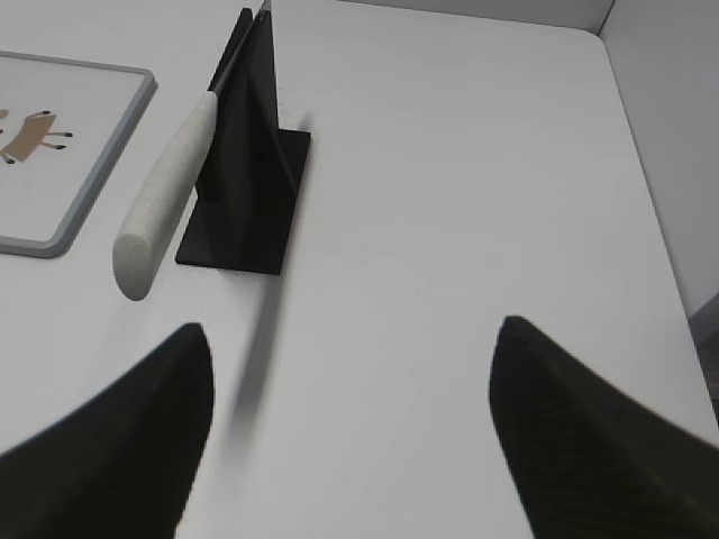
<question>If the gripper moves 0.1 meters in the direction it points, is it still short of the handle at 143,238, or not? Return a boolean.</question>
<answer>true</answer>
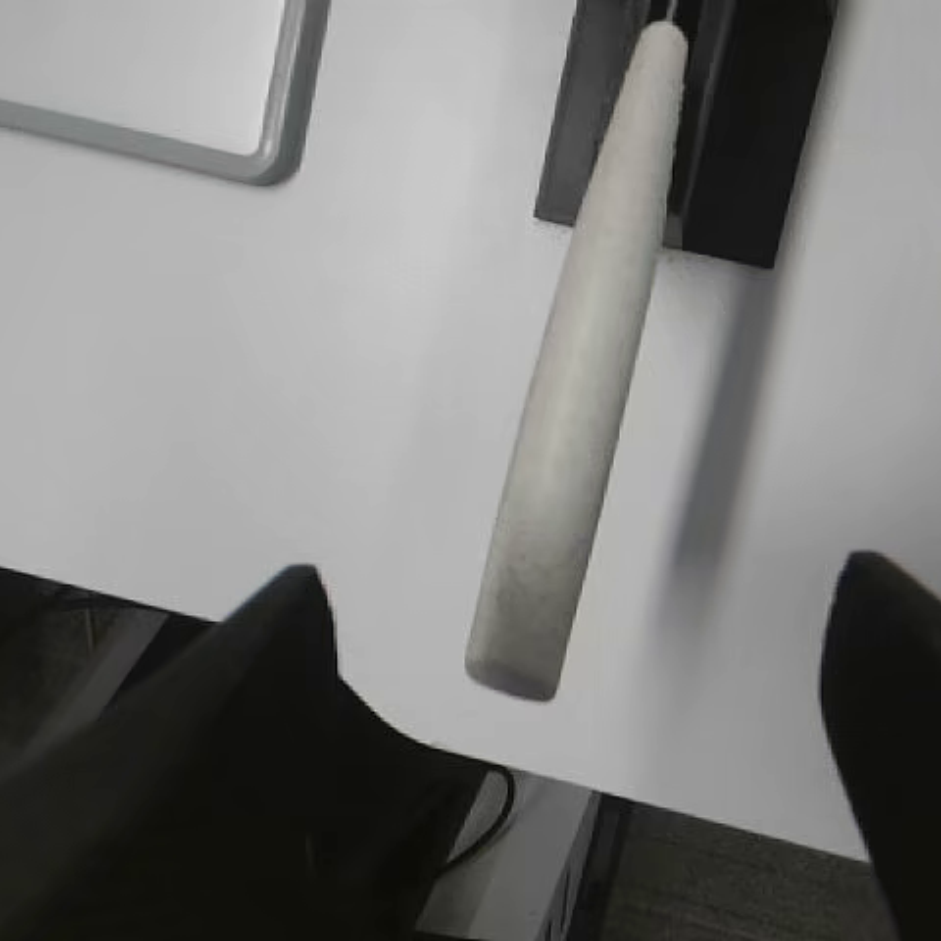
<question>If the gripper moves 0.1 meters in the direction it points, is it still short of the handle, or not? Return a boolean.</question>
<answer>false</answer>
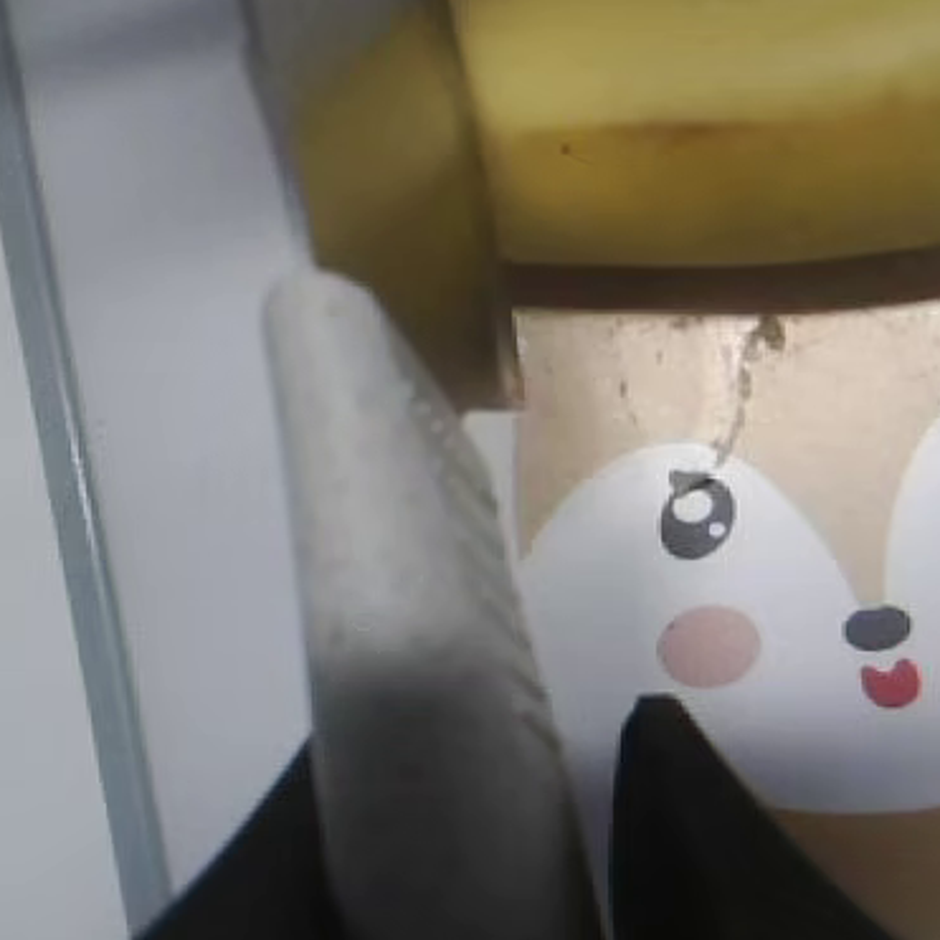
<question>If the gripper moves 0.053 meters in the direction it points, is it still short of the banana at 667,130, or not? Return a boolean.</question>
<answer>false</answer>
